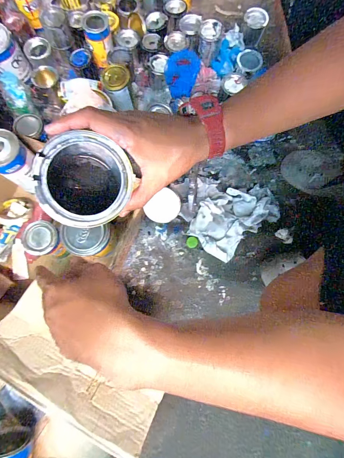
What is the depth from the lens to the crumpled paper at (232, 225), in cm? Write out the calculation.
Edges: (190, 220), (278, 219)
True size across the line of sight ≈ 22.6 cm
Size in the image = √((278 - 190)² + (220 - 219)²) = 88 px
Focal length ≈ 250 px
Depth = focal length · true size / size in the image = 250 · 22.6 / 88 = 64.2 cm
